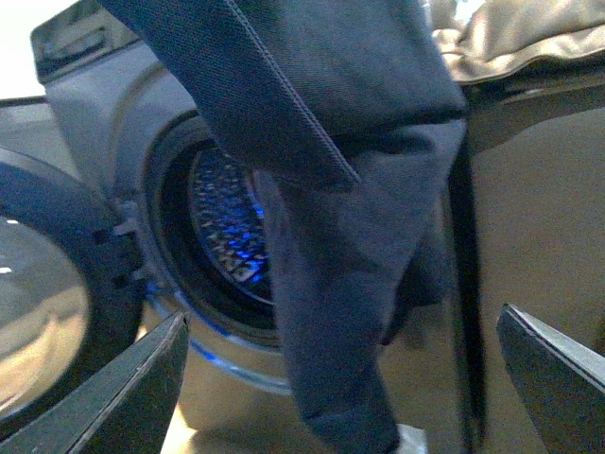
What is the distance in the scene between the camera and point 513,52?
308 millimetres

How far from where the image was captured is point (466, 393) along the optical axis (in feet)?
1.526

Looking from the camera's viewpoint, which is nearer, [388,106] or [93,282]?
[388,106]

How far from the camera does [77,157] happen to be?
602 mm

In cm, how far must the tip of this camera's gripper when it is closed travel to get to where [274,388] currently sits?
58.7

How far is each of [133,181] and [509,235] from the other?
510mm

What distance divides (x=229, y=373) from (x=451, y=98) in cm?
60.5

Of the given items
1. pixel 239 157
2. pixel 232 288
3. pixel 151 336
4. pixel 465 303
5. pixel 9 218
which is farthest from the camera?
pixel 232 288

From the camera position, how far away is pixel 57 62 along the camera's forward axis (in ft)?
1.817

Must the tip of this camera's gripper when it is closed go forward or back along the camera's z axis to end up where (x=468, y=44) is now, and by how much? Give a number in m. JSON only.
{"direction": "forward", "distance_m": 0.225}

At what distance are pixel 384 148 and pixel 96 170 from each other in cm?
53.5

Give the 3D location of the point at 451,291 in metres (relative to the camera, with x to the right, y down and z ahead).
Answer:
(0.167, 0.068, 0.422)

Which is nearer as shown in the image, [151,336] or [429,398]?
[151,336]

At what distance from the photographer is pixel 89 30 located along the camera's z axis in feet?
1.653

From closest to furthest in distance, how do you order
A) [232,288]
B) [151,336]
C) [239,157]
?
1. [151,336]
2. [239,157]
3. [232,288]

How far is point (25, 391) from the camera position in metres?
0.524

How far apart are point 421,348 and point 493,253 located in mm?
149

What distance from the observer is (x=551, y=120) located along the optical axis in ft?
1.065

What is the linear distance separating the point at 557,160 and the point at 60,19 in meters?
0.645

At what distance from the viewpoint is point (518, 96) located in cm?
33.1

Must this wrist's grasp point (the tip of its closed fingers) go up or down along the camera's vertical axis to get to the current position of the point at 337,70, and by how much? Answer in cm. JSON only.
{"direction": "up", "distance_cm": 9.8}

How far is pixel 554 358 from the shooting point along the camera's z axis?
3.05 inches

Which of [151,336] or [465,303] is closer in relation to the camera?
[151,336]

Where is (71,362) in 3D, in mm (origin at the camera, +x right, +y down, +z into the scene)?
(-346, 196, 557)

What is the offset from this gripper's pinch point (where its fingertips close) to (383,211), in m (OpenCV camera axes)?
(0.039, -0.034, 0.119)

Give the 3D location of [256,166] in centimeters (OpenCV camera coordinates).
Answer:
(-2.2, -3.0, 17.6)

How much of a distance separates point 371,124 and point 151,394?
0.164 metres
